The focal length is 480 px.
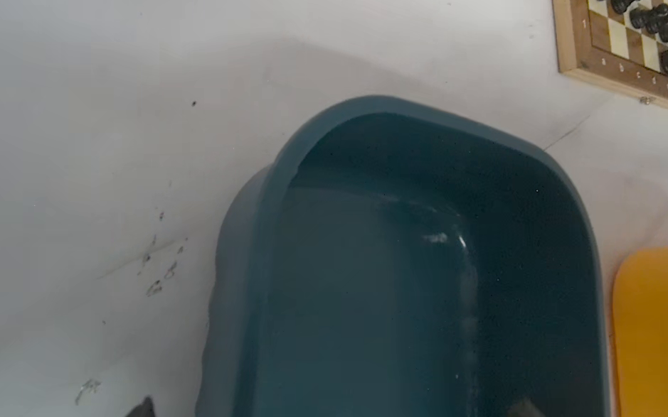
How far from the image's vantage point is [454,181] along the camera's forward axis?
221 mm

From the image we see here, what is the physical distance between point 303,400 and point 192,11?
0.501 ft

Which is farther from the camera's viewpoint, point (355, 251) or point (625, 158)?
point (625, 158)

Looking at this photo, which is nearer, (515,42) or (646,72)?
(515,42)

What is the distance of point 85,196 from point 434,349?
167 millimetres

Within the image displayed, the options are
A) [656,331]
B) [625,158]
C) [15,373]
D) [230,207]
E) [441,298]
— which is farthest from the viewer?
[625,158]

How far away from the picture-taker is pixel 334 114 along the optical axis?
0.463 feet

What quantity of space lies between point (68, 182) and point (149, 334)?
0.056 metres

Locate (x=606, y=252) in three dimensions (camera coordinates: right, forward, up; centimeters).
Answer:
(19.1, 34.0, -2.7)

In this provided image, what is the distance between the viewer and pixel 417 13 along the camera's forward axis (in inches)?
10.14

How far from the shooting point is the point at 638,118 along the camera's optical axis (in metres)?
0.387

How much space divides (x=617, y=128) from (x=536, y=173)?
0.218 meters

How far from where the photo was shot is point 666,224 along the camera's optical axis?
0.395 metres

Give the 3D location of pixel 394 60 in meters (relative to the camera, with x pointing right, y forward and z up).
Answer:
(0.032, 0.245, 0.073)

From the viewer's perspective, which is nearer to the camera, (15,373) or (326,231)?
(15,373)

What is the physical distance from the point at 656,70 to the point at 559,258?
0.852ft

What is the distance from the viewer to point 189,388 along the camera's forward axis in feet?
0.585

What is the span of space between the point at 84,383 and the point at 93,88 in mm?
92

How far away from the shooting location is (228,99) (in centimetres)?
19.3

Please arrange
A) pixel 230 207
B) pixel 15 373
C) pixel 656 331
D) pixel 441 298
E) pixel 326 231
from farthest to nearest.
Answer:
pixel 656 331 > pixel 441 298 > pixel 326 231 > pixel 230 207 > pixel 15 373

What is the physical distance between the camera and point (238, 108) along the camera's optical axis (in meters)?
0.195

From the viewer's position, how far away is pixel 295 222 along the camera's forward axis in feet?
0.665

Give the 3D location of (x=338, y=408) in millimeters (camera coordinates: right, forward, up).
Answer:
(2, 208, -77)
